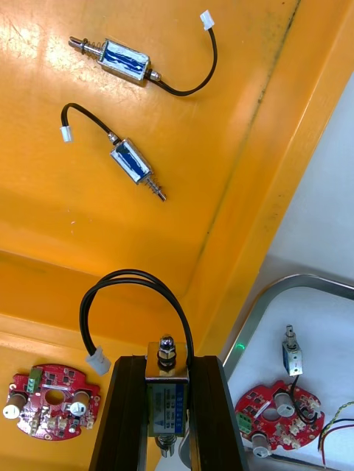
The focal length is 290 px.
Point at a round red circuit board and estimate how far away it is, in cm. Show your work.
Pixel: (43, 414)
Endpoints: (26, 402), (99, 402)
Span in pixels = 99 − 26 = 73 px
Physical span ≈ 7.3 cm
Depth = focal length × physical span / span in pixels = 290 × 7.3 / 73 = 29.0 cm
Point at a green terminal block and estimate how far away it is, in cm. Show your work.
Pixel: (35, 377)
Endpoints: (32, 392), (36, 368)
Span in pixels = √((36 − 32)² + (392 − 368)²) = 24 px
Physical span ≈ 2.4 cm
Depth = focal length × physical span / span in pixels = 290 × 2.4 / 24 = 29.0 cm
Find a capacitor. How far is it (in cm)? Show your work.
Pixel: (284, 405)
Endpoints: (276, 407), (292, 401)
Span in pixels = √((292 − 276)² + (407 − 401)²) = 17 px
Physical span ≈ 1.7 cm
Depth = focal length × physical span / span in pixels = 290 × 1.7 / 17 = 29.0 cm
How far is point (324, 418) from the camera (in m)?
0.297
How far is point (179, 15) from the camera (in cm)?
18.6
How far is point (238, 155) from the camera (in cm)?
21.8
